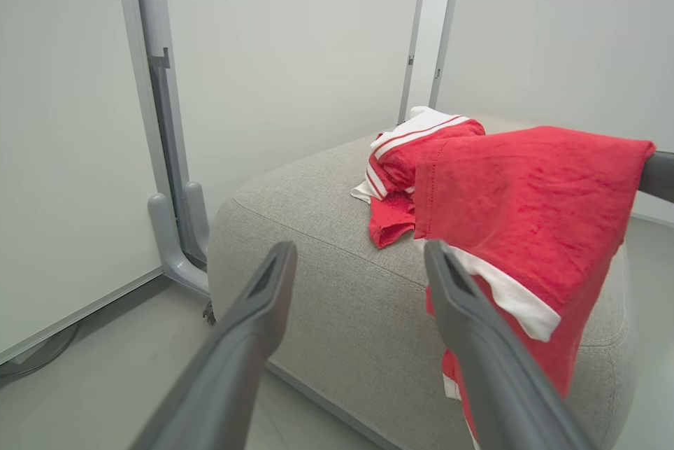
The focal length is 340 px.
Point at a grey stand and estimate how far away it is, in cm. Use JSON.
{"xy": [179, 269], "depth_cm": 73.2}
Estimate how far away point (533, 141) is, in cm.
20.2
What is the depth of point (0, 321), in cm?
49.3
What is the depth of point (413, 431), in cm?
38.6
